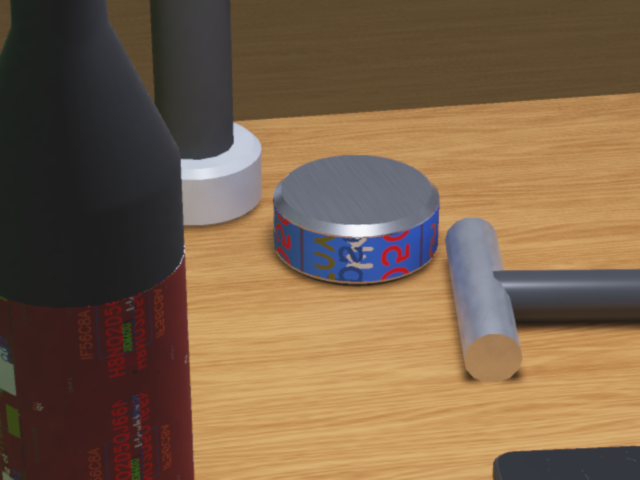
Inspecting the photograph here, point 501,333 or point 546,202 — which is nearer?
point 501,333

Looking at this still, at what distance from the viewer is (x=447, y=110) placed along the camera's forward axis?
110.2 centimetres

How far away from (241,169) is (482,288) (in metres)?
0.164

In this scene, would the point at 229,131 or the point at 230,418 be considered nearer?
the point at 230,418

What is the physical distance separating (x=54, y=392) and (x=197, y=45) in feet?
1.106

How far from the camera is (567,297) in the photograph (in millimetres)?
878

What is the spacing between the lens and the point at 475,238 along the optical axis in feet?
2.992

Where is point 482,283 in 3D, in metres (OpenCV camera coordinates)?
(0.077, 0.021, 0.874)

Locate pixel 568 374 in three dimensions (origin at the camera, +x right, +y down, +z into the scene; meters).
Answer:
(0.115, 0.062, 0.854)

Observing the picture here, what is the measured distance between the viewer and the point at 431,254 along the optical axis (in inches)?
36.89

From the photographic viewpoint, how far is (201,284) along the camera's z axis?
36.42 inches

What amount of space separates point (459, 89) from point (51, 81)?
2438 millimetres

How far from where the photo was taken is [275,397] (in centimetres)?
83.8

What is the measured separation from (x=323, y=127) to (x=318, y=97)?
190.5 cm

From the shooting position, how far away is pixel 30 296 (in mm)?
619

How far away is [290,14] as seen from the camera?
328.3 centimetres

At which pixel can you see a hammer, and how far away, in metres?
(522, 298), 0.878 metres

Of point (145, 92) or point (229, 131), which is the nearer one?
point (145, 92)
